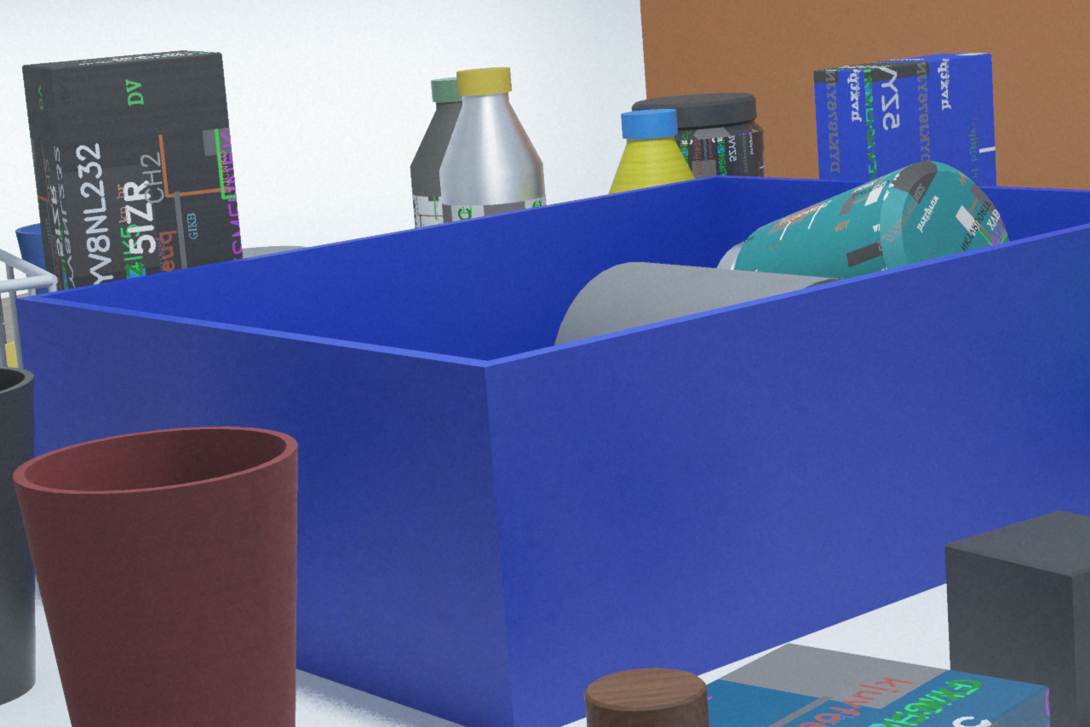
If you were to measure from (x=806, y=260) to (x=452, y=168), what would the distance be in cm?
34.6

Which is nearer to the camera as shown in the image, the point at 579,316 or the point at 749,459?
the point at 749,459

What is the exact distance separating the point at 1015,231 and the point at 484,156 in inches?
12.97

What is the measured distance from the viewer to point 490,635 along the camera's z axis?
0.700 meters

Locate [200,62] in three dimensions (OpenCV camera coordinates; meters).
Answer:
(-0.148, -0.129, 0.962)

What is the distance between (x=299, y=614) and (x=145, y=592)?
0.196 metres

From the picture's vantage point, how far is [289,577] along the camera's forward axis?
2.029ft

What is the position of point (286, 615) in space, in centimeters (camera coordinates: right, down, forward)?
(-7.1, 6.9, 61.9)

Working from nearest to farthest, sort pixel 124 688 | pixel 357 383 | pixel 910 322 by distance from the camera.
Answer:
pixel 124 688 < pixel 357 383 < pixel 910 322

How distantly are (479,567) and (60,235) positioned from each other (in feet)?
1.157

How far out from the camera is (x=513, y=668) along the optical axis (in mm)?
697

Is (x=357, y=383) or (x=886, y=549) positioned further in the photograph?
(x=886, y=549)

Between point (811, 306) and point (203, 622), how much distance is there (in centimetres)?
26.8

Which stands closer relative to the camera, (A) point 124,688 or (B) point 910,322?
(A) point 124,688

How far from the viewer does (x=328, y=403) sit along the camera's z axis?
29.37 inches

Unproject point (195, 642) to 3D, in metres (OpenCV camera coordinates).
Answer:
(-0.093, 0.074, 0.596)

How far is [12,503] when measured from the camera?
0.767m

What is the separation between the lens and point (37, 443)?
0.913m

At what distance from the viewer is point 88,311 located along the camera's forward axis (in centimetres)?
86.0

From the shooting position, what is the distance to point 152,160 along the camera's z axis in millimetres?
960

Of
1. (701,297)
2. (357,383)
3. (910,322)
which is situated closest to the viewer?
(357,383)

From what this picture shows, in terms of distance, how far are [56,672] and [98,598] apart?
0.750 feet

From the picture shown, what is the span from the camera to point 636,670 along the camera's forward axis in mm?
559
